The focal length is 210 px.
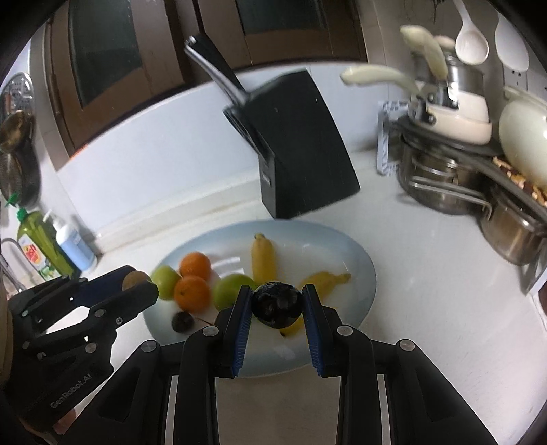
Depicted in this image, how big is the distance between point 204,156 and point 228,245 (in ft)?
0.587

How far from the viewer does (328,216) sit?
345 millimetres

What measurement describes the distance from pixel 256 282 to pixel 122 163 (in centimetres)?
35.1

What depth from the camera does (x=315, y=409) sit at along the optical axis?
0.473ft

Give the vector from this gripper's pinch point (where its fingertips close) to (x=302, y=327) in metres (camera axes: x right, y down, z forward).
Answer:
(0.026, 0.058, 0.075)

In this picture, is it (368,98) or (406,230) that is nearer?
(406,230)

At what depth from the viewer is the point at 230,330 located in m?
0.081

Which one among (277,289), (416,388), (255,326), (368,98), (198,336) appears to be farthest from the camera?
(368,98)

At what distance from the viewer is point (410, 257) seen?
0.809ft

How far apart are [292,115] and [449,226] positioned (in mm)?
307

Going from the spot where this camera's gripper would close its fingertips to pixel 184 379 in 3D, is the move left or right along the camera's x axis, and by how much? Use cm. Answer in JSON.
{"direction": "left", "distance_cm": 3.1}

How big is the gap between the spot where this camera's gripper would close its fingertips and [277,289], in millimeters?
18

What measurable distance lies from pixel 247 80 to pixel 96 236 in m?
0.496

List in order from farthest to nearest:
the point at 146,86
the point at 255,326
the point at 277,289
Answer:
1. the point at 146,86
2. the point at 255,326
3. the point at 277,289

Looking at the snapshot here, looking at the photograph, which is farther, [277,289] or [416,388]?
[277,289]

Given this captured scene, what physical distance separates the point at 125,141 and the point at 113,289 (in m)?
0.322

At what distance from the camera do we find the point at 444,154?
0.237 meters

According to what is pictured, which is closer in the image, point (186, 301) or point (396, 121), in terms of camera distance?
point (186, 301)

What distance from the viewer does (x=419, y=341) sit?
164 mm

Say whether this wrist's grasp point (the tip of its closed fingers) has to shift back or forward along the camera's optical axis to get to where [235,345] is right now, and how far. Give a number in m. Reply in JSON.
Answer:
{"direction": "back", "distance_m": 0.056}

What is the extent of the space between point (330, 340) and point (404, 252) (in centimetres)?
24.0

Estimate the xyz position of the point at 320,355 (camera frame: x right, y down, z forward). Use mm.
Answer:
(17, 45, 69)

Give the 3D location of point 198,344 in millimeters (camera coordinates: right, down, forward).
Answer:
(-30, 41, 69)

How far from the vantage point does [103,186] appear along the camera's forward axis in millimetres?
329

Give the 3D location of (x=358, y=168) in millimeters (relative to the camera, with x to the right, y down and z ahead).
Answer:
(187, -154, 437)

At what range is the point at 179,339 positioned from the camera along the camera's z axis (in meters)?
0.213

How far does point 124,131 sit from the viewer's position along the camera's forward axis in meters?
0.281
